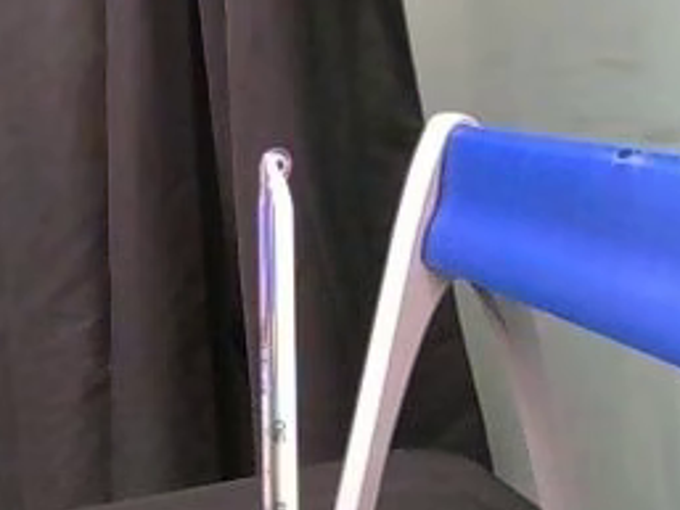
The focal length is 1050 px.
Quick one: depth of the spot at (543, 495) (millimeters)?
605 millimeters.

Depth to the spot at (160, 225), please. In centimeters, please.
103.0 centimeters.

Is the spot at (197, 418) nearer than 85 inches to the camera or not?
Yes.

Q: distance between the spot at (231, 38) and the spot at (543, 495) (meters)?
0.484 meters.

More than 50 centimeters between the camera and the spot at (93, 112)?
Yes.

